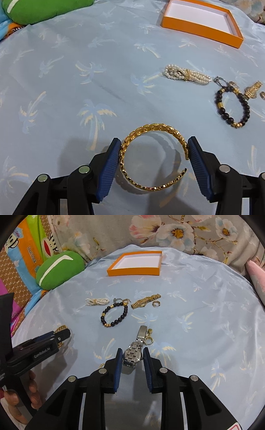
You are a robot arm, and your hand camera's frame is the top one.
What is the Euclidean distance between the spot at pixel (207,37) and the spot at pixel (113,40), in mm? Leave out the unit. 218
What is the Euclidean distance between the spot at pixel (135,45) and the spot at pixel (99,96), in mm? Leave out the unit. 132
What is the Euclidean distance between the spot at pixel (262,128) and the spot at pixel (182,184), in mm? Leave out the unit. 141
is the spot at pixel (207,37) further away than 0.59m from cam no
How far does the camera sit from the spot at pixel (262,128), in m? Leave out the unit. 0.145
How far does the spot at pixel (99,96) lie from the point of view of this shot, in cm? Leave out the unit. 17.1
